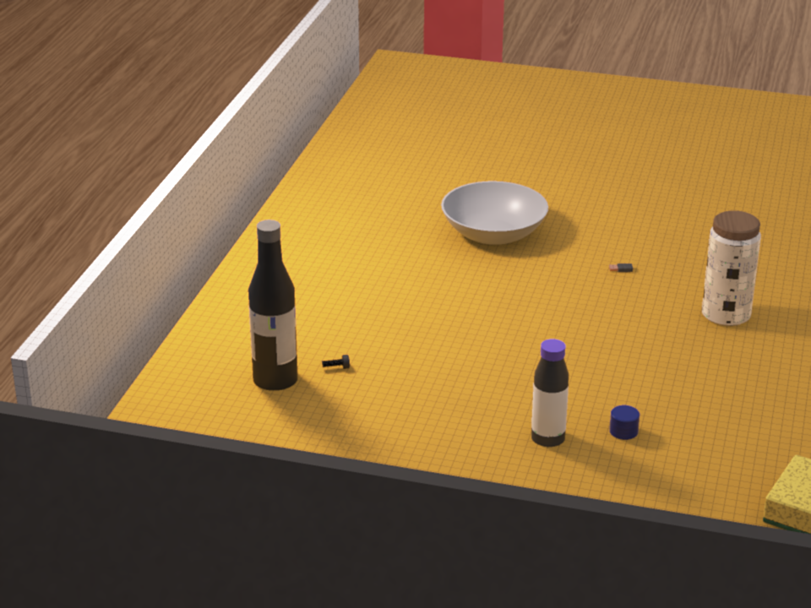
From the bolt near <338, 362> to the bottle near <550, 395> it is 0.33 m.
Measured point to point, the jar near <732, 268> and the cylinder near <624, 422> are 0.32 m apart.
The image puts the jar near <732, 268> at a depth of 2.33 m.
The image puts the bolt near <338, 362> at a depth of 2.28 m.
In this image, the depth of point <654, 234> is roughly 2.61 m.
